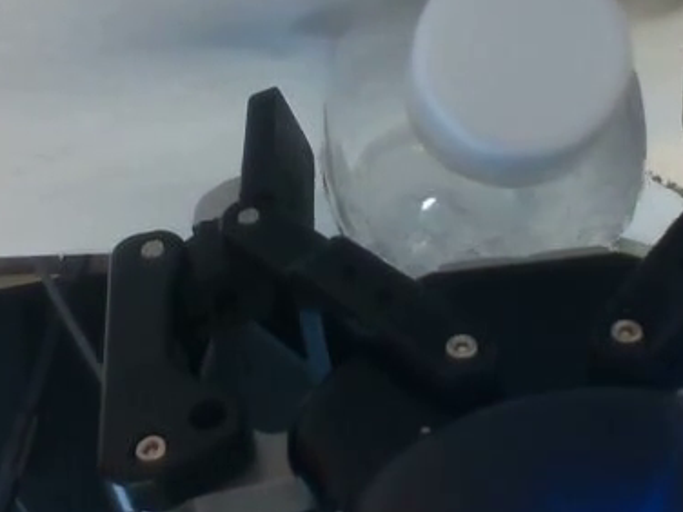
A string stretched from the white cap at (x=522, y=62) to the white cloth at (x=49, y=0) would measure 9.8 centimeters.
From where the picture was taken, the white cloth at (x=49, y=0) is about 20.9 centimeters away.
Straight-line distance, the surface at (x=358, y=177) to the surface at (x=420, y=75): 5.5 centimeters.
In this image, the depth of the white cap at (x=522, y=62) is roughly 15.7 centimeters.
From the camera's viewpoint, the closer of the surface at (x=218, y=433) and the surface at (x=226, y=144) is the surface at (x=218, y=433).
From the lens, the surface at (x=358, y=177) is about 21.3 centimeters away.
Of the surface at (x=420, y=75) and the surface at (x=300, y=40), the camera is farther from the surface at (x=300, y=40).
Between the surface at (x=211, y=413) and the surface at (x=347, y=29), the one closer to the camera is the surface at (x=211, y=413).
